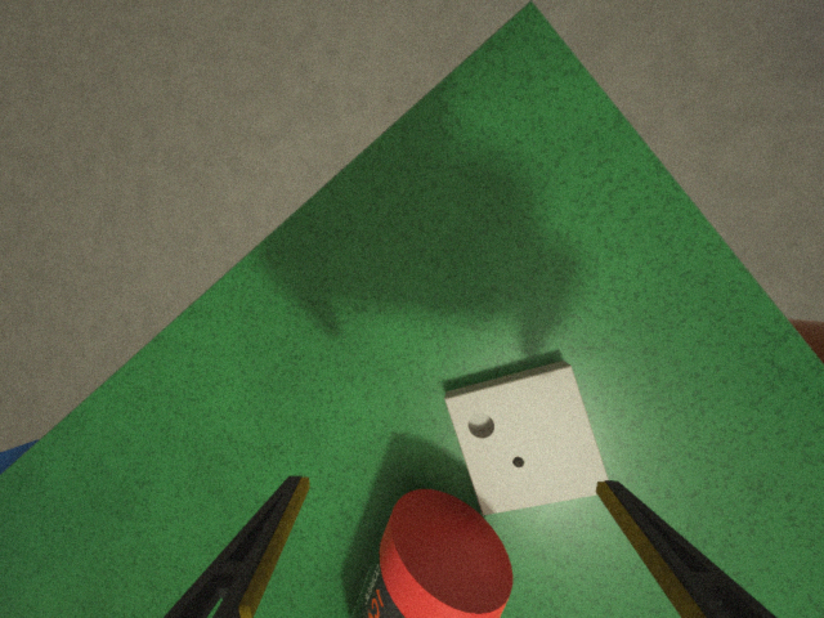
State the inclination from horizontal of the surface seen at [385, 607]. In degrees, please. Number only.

40

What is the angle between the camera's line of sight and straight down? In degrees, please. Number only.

11

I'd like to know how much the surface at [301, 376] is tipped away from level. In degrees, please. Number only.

0

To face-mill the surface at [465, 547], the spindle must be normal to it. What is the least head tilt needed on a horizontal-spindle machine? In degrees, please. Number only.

0

